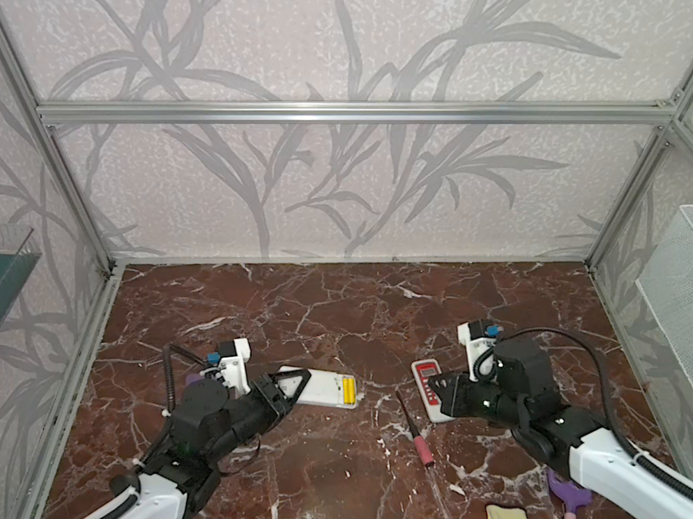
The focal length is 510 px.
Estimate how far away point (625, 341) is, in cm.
116.1
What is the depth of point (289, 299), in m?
1.179
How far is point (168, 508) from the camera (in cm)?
58.6
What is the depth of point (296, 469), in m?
0.924
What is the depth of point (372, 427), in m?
0.973
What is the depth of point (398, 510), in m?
0.875
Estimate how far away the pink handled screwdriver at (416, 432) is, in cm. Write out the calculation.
Physical span ≈ 13.6 cm
Opposite edges: (403, 399), (429, 464)
Apparent span = √((429 - 403)² + (464 - 399)²) = 70 px
Distance from the camera = focal length × physical span / apparent span = 510 × 13.6 / 70 = 99.1 cm
